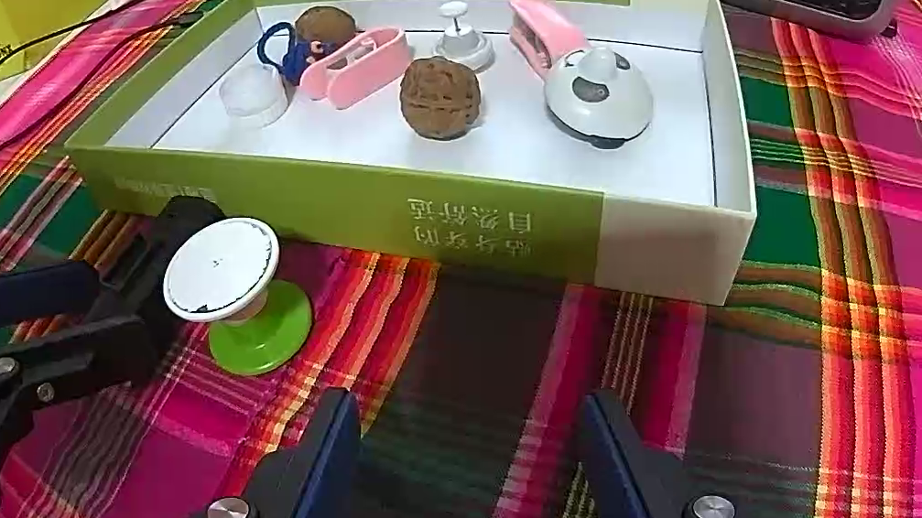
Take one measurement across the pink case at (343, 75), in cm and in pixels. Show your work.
Real size ~ 4.8 cm
Edges: (309, 96), (406, 40)
Size in pixels = sqrt((406 - 309)**2 + (96 - 40)**2) = 112 px
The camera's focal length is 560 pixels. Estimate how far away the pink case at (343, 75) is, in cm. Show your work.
Distance = focal length * real size / size in pixels = 560 * 4.8 / 112 = 24.0 cm
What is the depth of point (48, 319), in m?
0.171
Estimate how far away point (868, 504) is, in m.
0.102
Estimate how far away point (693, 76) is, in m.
0.217
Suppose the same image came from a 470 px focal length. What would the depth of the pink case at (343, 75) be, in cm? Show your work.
Distance = focal length * real size / size in pixels = 470 * 4.8 / 112 = 20.1 cm
